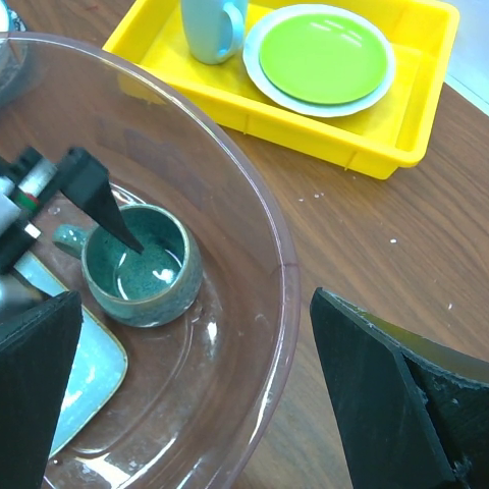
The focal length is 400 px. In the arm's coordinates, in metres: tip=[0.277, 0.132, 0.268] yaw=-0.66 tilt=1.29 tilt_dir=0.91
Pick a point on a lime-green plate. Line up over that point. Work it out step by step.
Lime-green plate: at (320, 58)
Where the gripper would land: (198, 377)
Gap right in the picture ≈ 0.149 m
Gap up in the picture ≈ 0.365 m
Picture right, in the arm's axes = (cos(yaw), sin(yaw)) = (cos(-0.66), sin(-0.66)) = (0.790, -0.613)
Picture up, in the arm's axes = (-sin(yaw), cos(yaw)) = (0.613, 0.790)
Move = gap right · picture right + gap up · picture up = 0.149 · (0.790, -0.613) + 0.365 · (0.613, 0.790) = (0.341, 0.197) m
Target = tip + move = (0.277, 0.132) + (0.341, 0.197) = (0.618, 0.329) m
Length of the move = √(0.341² + 0.197²) = 0.394 m
Lined up to begin with (within 0.02 m)? 0.394 ≥ 0.02, so no
